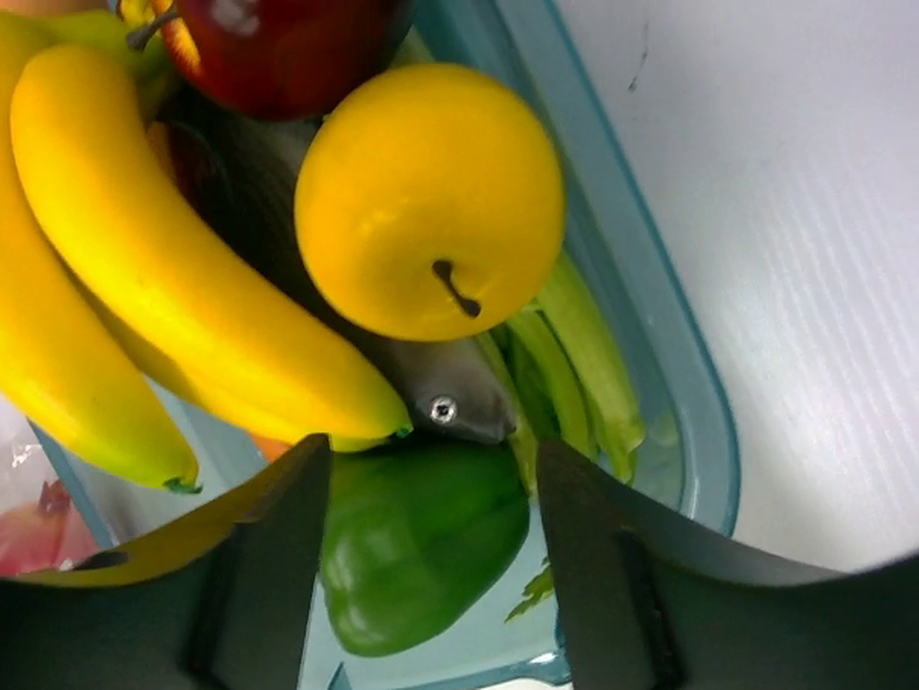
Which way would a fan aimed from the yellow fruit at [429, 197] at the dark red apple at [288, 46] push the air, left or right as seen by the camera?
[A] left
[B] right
[A]
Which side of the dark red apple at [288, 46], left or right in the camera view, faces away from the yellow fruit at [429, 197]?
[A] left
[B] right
[A]
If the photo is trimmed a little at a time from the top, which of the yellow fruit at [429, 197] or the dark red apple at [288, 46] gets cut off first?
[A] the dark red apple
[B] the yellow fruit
[A]
